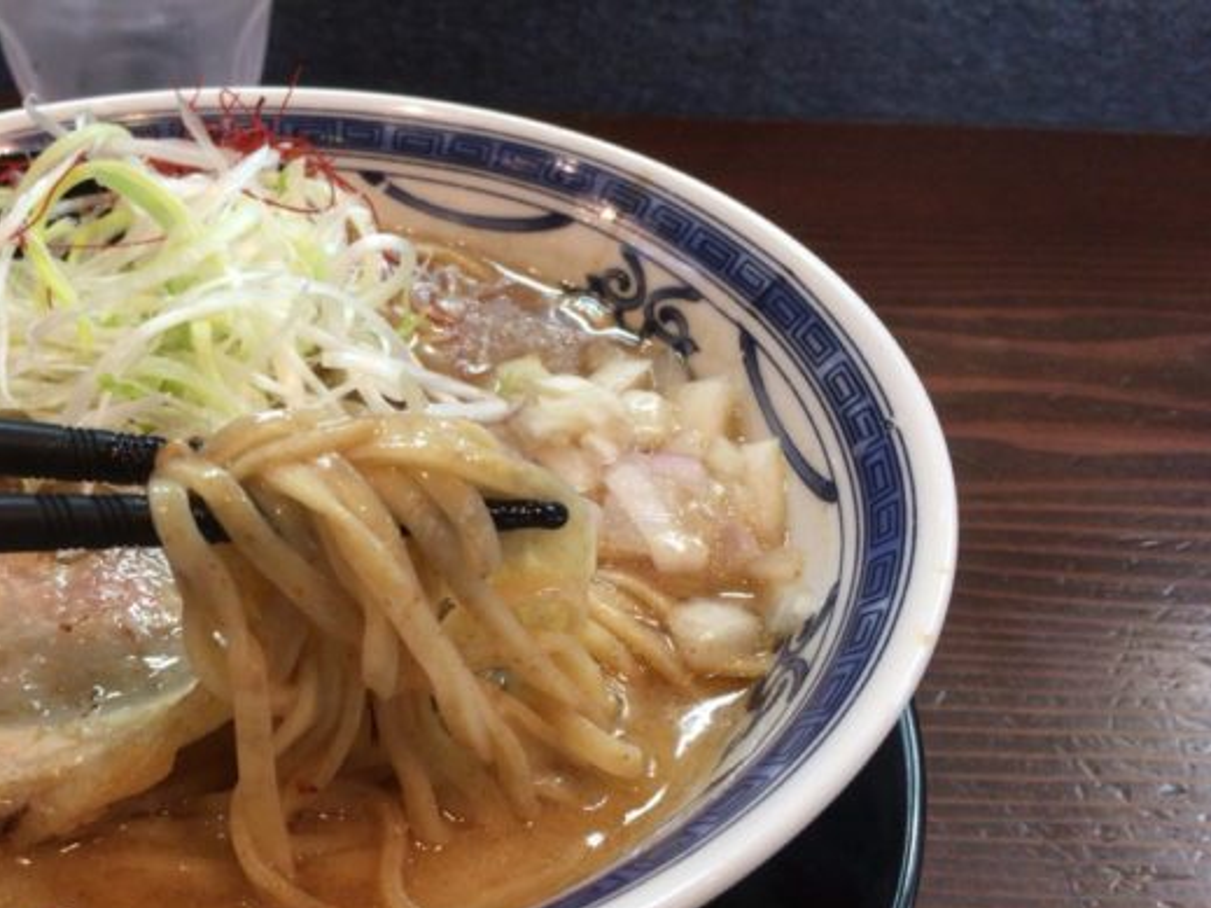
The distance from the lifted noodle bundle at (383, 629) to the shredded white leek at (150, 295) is 0.092 m.
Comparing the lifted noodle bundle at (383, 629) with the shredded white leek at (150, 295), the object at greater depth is the shredded white leek.
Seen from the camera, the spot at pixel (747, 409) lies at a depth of 0.269 m.
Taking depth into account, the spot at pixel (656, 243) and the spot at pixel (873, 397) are 0.064 m apart.
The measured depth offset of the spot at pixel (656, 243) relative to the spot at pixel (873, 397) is 0.053 m.
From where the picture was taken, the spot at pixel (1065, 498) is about 0.294 m away.
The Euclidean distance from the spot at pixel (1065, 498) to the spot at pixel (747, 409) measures 0.066 m.
